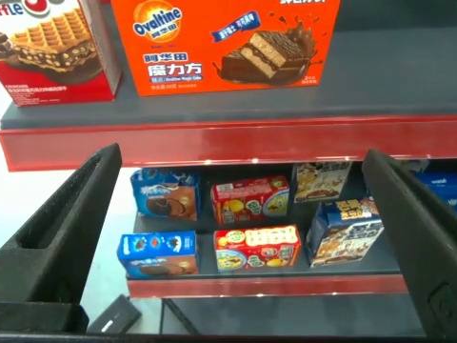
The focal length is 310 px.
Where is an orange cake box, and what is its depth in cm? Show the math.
Pixel: (227, 43)
Opposite edges: (125, 48), (328, 48)
Size in pixels = 328 - 125 = 203 px
Physical size ≈ 15.8 cm
Depth = focal length * physical size / size in pixels = 310 * 15.8 / 203 = 24.1 cm
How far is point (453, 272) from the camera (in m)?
0.078
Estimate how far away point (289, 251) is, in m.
0.500
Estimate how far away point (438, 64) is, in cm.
28.2
